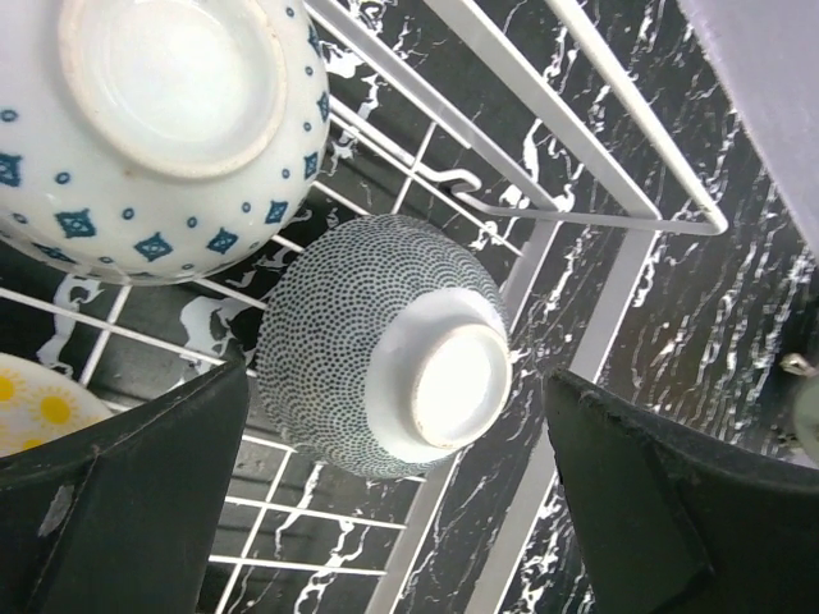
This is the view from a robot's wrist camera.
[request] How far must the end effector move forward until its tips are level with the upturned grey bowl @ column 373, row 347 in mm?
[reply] around 21 mm
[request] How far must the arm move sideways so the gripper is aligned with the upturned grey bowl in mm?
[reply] 8 mm to the left
